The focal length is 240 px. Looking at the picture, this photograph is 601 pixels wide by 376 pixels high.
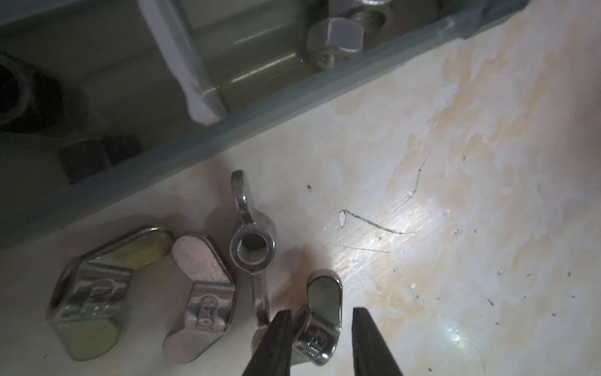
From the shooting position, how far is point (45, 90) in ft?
0.277

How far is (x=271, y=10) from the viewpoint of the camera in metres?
0.100

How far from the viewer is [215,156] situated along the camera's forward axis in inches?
4.06

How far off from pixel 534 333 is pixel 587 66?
0.154 metres

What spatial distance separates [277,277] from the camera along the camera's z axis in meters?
0.112

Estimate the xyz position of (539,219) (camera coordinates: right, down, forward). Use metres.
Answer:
(0.142, 0.017, 0.133)

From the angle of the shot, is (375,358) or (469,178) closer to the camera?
(375,358)

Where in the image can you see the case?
[232,131]

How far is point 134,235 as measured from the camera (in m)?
0.092

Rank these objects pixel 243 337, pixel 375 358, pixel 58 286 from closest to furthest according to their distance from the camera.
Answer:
pixel 375 358
pixel 58 286
pixel 243 337

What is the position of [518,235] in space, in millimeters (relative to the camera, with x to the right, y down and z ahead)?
(128, 26, 131)

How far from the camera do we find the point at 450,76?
116mm

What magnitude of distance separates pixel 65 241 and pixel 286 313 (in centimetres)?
8.8

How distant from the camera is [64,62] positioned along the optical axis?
92mm

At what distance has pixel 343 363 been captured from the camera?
122mm

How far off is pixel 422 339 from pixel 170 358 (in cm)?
12.4

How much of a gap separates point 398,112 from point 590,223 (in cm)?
15.0

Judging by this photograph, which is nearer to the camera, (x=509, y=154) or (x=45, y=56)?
(x=45, y=56)
